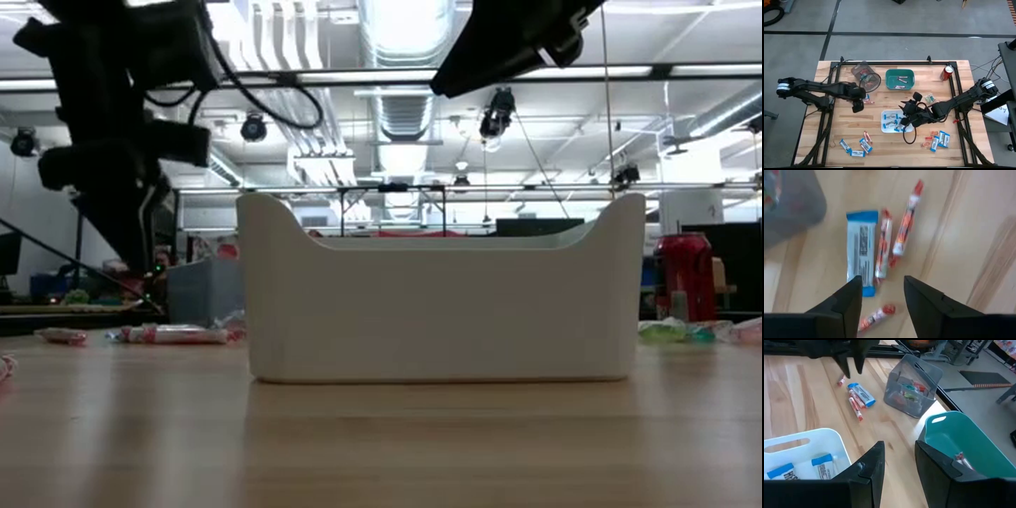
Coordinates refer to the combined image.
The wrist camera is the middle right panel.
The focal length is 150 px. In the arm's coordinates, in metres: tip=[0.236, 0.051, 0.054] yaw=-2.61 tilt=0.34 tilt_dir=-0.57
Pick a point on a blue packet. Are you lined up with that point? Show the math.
Blue packet: pixel (861, 258)
Spot straight below the gripper: (887, 271)
Gap right in the image ~ -0.028 m
Gap up in the image ~ 0.013 m
Image right, in the arm's axes = (cos(yaw), sin(yaw)) = (cos(-2.61), sin(-2.61)) = (-0.862, -0.507)
Image up, in the arm's axes = (-sin(yaw), cos(yaw)) = (0.507, -0.862)
Move = gap right * image right + gap up * image up = -0.028 * (-0.862, -0.507) + 0.013 * (0.507, -0.862) = (0.031, 0.003) m
Target = tip + move = (0.236, 0.051) + (0.031, 0.003) = (0.267, 0.054) m
Distance to move = sqrt(0.031**2 + 0.003**2) = 0.031 m
Lined up (within 0.02 m)? 0.031 >= 0.02, so no
